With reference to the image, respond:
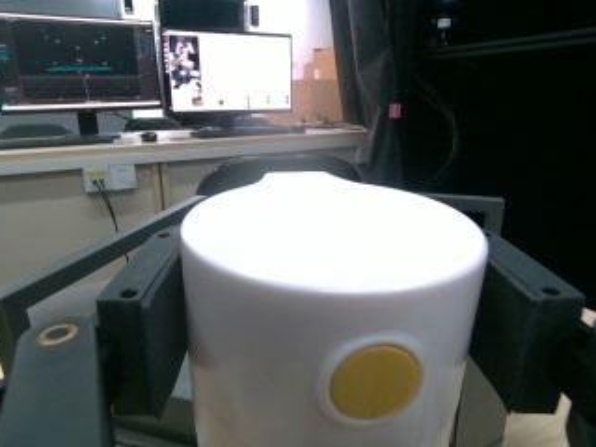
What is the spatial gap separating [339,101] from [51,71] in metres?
1.435

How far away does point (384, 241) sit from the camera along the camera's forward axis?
77mm

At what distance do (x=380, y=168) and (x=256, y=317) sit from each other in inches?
65.68

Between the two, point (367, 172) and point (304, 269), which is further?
point (367, 172)

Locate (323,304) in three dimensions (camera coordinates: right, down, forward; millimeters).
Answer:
(4, 13, 63)

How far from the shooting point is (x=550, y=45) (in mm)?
1156

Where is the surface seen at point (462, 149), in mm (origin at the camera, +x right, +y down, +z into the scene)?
(628, -281, 1571)

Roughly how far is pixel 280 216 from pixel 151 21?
1.954 meters

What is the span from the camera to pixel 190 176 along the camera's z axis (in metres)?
1.582

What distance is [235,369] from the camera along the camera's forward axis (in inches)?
2.81

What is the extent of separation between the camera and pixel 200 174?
5.257ft

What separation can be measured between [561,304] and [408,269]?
1.14 inches

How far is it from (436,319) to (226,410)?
4.2cm

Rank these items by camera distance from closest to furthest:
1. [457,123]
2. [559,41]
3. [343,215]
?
[343,215], [559,41], [457,123]

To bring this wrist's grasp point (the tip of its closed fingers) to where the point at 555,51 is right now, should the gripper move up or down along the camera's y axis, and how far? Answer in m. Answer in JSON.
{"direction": "up", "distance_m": 0.522}

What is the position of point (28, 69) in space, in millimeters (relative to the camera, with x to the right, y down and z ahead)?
(-1041, -595, 1512)

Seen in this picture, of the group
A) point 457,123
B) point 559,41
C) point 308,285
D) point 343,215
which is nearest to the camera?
point 308,285

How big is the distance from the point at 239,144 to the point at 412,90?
2.334ft

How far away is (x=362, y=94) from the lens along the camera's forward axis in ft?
5.411

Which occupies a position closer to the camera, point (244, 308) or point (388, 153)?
point (244, 308)

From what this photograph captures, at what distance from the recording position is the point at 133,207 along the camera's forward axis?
1492 millimetres

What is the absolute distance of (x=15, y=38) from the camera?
1.469m

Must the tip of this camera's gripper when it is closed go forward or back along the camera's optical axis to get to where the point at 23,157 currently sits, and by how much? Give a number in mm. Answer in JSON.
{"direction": "forward", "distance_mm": 1148}

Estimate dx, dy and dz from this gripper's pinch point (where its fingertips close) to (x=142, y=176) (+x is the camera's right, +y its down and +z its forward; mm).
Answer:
(-584, -184, 1369)

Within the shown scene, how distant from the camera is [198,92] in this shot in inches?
71.43

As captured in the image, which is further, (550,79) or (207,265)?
(550,79)

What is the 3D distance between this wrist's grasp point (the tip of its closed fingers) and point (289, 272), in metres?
0.049
